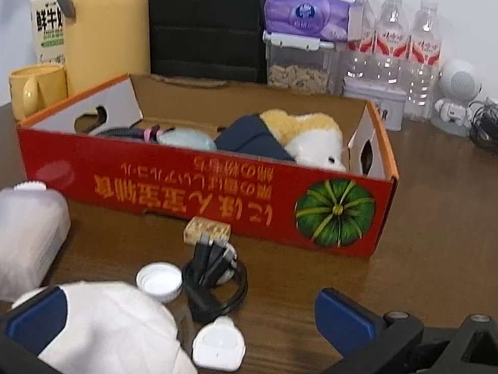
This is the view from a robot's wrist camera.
narrower than 40 millimeters, the small white case? yes
Which is nearer in depth, the plush toy at <309, 133> or the translucent plastic jar? the translucent plastic jar
Give the depth of the white robot toy at <457, 91> relative to the camera. No need to be exact. about 530 millimeters
farther from camera: the red cardboard box or the white cap? the red cardboard box
Straight-line distance, the small white case at <218, 348> to the white cloth at <115, 334>? No need to be exact. about 55 millimeters
